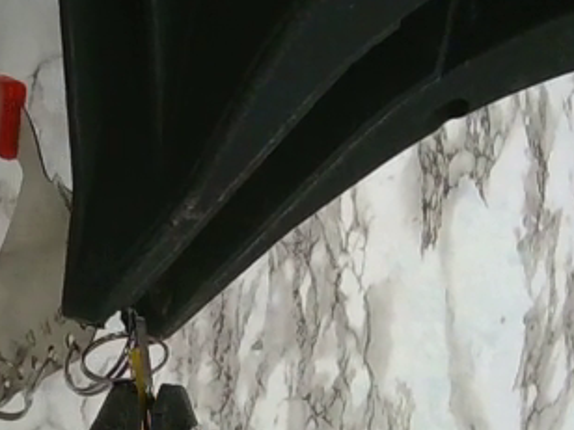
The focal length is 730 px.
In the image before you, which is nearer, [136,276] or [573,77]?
[136,276]

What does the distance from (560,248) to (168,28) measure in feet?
1.347

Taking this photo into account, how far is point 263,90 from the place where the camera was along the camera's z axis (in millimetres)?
124

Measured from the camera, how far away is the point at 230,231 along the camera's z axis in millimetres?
151

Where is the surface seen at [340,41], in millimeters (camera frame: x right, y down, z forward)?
(8, -27, 124)

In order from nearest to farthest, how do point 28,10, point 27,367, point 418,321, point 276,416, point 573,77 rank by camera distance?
point 27,367
point 28,10
point 276,416
point 418,321
point 573,77

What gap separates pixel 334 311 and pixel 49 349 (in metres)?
0.232

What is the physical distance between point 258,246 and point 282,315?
0.215 m

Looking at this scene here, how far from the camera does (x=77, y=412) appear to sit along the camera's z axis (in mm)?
298

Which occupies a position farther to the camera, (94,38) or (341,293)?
(341,293)

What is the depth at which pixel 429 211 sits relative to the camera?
0.425m

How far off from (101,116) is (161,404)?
0.197ft

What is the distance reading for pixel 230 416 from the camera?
34.5 cm

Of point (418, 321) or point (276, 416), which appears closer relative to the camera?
point (276, 416)

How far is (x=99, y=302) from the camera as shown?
0.141m

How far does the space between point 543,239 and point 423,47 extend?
375 millimetres

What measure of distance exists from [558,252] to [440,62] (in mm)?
388

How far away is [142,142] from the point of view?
0.468ft

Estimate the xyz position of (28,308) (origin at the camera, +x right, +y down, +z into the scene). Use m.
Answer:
(-0.062, 0.022, 0.168)

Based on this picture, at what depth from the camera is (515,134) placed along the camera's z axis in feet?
1.532

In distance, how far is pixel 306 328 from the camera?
0.373m

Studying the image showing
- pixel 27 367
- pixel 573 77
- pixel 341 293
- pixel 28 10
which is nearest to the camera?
pixel 27 367

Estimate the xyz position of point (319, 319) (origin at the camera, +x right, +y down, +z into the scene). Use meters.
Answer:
(0.016, 0.054, 0.378)
